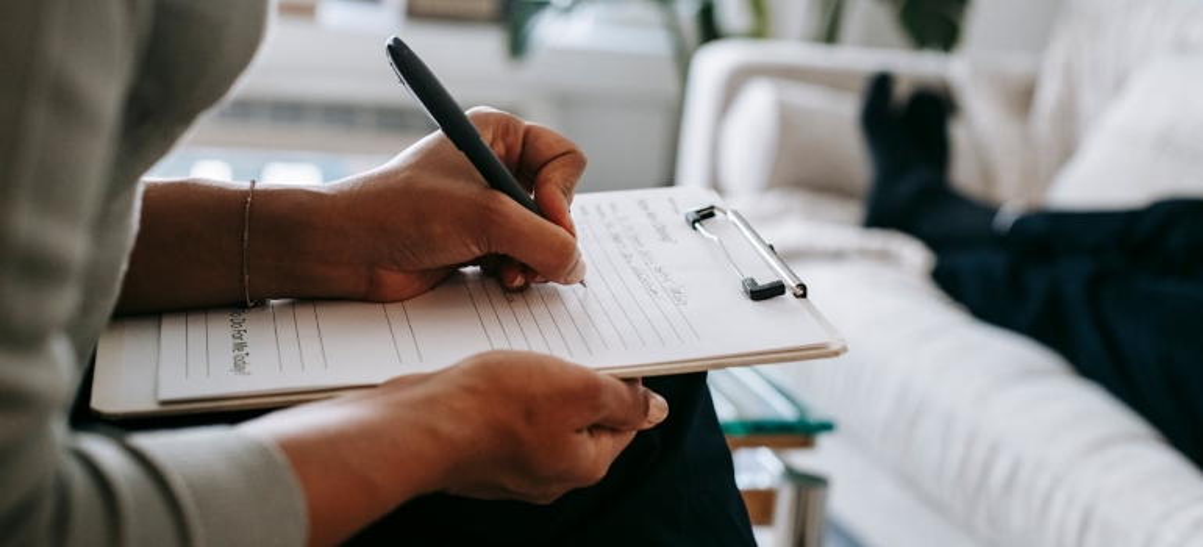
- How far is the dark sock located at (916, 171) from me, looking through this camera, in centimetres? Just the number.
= 191.3
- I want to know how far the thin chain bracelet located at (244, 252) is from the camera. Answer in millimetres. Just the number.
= 864
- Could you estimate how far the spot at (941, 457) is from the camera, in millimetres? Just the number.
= 1447
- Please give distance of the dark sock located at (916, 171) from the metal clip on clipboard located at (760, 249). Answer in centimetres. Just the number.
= 101.5
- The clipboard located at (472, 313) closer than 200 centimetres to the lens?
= Yes.
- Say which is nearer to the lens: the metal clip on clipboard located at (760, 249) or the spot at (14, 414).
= spot at (14, 414)
